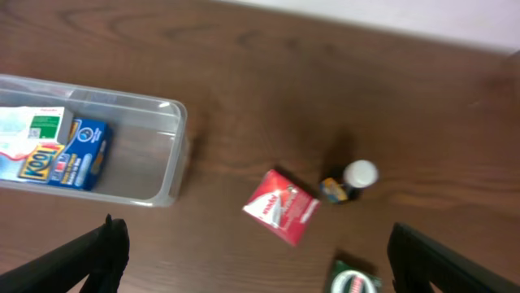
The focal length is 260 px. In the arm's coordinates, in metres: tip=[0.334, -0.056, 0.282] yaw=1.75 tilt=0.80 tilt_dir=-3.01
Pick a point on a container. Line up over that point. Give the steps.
Container: pixel (141, 176)
Going straight down, the gripper lands at: (247, 245)
Gap right in the picture ≈ -0.160 m
Gap up in the picture ≈ 0.095 m
Picture right, in the arm's axes = (cos(yaw), sin(yaw)) = (cos(1.75), sin(1.75)) = (-0.178, 0.984)
Picture up, in the arm's axes = (-sin(yaw), cos(yaw)) = (-0.984, -0.178)
Move = gap right × picture right + gap up × picture up = -0.160 × (-0.178, 0.984) + 0.095 × (-0.984, -0.178) = (-0.065, -0.174) m
New position = tip + move = (0.334, -0.056) + (-0.065, -0.174) = (0.269, -0.230) m
Distance to move = √((-0.065)² + (-0.174)²) = 0.186 m
Lined up already (within 0.02 m)? 0.186 ≥ 0.02, so no
